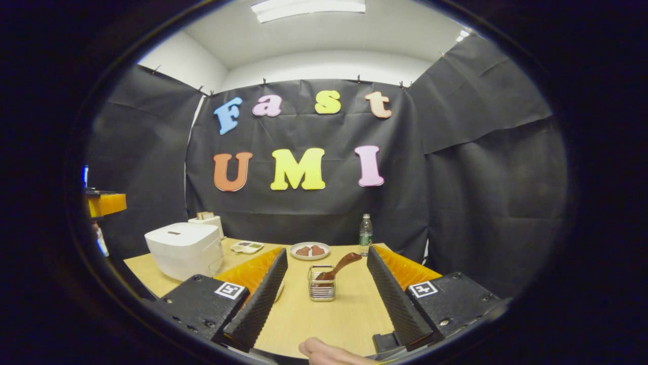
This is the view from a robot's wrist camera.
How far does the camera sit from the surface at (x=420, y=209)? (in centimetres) ~94.3 centimetres
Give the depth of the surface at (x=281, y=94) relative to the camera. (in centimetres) ~104.1 centimetres
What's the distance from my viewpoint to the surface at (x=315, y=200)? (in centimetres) ~98.6 centimetres
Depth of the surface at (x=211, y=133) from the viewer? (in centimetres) ~86.3 centimetres
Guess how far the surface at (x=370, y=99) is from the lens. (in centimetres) ~105.0 centimetres
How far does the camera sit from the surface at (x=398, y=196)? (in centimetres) ~97.0 centimetres
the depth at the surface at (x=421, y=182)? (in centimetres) ~95.8 centimetres
